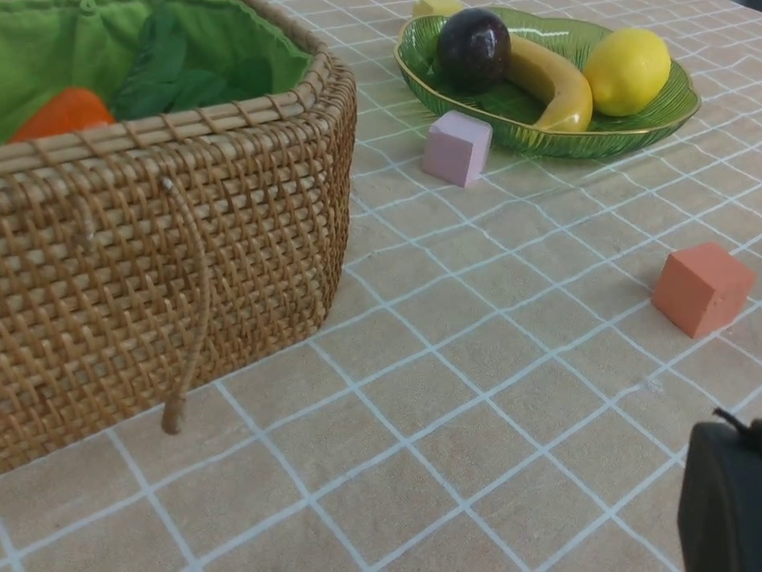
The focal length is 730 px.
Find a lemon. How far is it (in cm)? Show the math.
Pixel: (627, 67)
Edge pixels: (589, 84), (669, 58)
Apparent size = √((669 - 589)² + (84 - 58)²) = 84 px
True size ≈ 7.0 cm
Distance = focal length × true size / apparent size = 730 × 7.0 / 84 = 60.8 cm
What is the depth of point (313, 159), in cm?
30.6
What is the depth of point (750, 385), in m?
0.40
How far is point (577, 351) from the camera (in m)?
0.40
